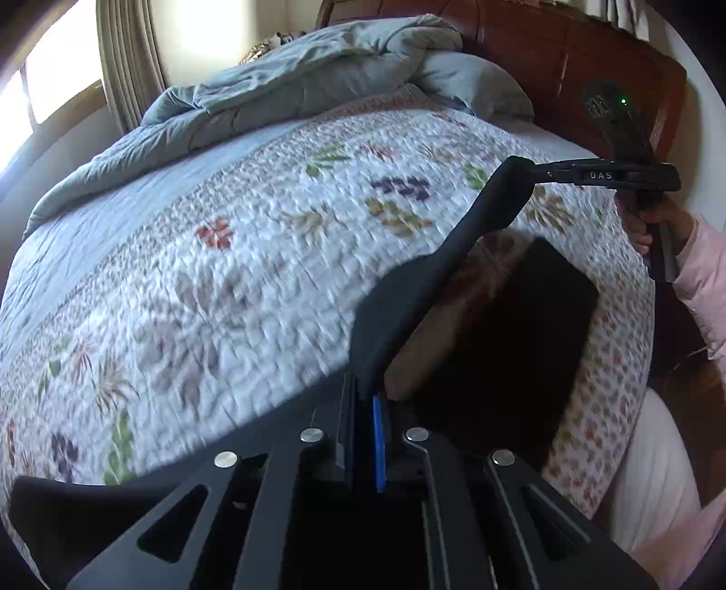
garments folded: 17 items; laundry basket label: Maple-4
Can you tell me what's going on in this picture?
Two grippers, one of them held by a person's hand, are handling a black garment on a bed with a patterned quilt and a bunched-up duvet.

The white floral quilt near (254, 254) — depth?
around 312 mm

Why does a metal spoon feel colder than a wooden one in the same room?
Metal conducts heat away from your hand faster than wood does.

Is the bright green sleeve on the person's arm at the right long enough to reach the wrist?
The sleeve is pink, not green.

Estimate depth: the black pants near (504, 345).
around 235 mm

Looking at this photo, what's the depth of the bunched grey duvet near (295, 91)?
around 536 mm

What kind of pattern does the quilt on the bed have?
Colourful flowers and leaves

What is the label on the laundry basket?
Maple-4

